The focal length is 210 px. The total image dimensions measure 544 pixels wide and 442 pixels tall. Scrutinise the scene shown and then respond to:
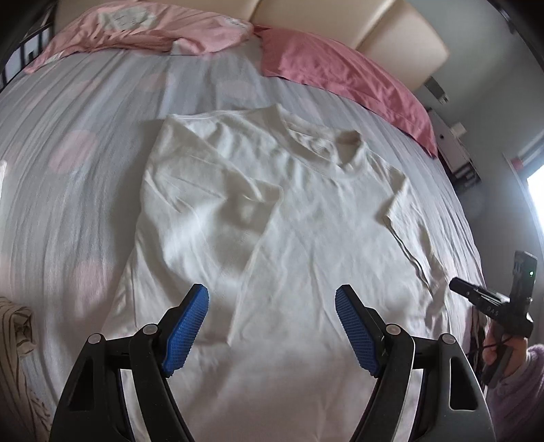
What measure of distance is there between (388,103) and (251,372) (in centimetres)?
78.5

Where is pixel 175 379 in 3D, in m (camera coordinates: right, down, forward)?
(-0.075, 0.122, 0.116)

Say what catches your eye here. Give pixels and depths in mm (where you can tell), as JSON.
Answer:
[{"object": "white T-shirt", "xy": [306, 239], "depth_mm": 226}, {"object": "striped garment", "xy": [18, 335]}]

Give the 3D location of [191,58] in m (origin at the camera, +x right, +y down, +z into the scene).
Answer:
(-0.173, -0.357, 0.332)

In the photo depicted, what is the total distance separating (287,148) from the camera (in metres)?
0.29

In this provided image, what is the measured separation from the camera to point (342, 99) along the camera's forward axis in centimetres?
50.5

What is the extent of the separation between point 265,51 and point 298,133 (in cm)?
36.4

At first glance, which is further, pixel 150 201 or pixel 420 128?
pixel 420 128

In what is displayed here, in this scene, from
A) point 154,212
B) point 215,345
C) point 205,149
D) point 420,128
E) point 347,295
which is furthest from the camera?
point 420,128

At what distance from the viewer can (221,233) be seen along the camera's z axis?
19.4 centimetres

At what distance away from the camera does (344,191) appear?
0.30m

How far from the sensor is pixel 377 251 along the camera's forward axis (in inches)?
10.49

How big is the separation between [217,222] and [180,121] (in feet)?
0.50

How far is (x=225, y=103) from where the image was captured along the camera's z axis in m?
0.29

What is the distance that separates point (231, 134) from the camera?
26.1 cm

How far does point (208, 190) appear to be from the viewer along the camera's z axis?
210 millimetres

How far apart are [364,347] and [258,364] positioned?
115 mm

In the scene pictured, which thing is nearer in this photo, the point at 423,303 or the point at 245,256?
the point at 245,256
